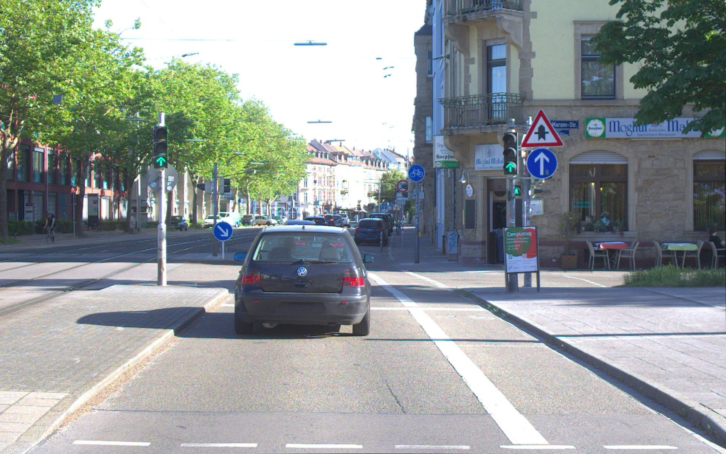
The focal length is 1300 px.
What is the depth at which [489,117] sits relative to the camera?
136ft

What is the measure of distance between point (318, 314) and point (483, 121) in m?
27.1

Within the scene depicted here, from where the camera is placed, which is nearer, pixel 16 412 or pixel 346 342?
pixel 16 412

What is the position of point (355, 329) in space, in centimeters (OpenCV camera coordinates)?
(-7, 126, 1537)

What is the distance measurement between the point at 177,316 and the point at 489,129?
2312 cm

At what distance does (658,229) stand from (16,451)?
109ft

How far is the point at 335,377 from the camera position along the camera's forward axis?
12384 mm

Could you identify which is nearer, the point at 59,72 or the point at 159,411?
the point at 159,411

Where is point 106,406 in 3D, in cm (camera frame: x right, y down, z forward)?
(-203, 145, 1033)

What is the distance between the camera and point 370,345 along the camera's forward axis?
1566 centimetres

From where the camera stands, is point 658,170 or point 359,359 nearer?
point 359,359

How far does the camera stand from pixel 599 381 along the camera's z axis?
12.3 m

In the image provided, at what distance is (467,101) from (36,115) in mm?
34116

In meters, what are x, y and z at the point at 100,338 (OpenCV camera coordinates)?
(-3.01, 1.33, 15.00)

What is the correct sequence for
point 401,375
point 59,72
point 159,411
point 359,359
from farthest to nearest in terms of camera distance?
point 59,72, point 359,359, point 401,375, point 159,411

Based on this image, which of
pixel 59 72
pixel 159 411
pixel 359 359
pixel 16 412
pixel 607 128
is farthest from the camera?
pixel 59 72

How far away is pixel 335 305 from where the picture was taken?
1518 centimetres

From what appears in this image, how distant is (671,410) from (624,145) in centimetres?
2996

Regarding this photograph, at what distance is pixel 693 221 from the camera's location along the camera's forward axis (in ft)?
130

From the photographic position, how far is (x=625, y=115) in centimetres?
3968

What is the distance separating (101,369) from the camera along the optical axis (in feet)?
39.6

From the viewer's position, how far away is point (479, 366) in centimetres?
1346

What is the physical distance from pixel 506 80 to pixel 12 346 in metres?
29.4
